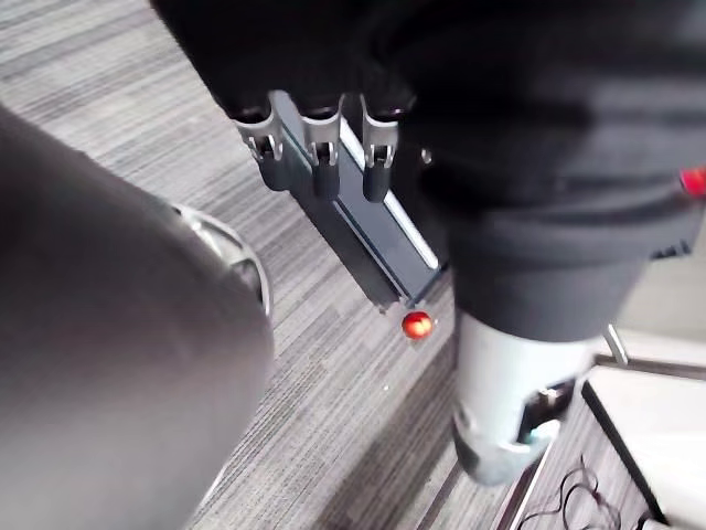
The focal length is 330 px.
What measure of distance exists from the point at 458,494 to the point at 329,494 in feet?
1.021

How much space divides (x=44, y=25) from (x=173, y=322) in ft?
2.100

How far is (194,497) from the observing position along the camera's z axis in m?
0.172

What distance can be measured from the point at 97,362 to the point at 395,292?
1.625ft

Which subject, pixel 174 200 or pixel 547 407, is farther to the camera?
pixel 174 200

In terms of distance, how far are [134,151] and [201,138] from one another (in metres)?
0.103

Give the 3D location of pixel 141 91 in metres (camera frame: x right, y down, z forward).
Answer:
(-0.355, -0.295, 0.536)

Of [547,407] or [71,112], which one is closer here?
[547,407]

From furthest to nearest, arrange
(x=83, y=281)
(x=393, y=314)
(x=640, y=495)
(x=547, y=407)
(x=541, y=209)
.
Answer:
1. (x=640, y=495)
2. (x=393, y=314)
3. (x=83, y=281)
4. (x=547, y=407)
5. (x=541, y=209)

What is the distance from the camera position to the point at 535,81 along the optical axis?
1.91 inches

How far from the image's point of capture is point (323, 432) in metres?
0.617

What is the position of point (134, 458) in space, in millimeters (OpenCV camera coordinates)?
(-83, 67, 121)

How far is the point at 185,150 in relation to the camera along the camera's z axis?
1.828 ft

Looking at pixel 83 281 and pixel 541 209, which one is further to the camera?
pixel 83 281

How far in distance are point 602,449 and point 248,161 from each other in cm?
122.8

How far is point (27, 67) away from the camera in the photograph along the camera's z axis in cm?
47.0

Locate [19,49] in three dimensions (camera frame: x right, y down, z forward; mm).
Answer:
(-495, -325, 467)

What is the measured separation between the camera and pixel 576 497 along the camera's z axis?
36.00 inches

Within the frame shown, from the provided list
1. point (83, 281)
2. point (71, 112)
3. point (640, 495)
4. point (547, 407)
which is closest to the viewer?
point (547, 407)

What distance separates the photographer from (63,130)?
19.07 inches

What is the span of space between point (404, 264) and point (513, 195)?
20.28 inches

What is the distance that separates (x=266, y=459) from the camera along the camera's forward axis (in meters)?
0.568

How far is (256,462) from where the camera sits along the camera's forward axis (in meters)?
0.560
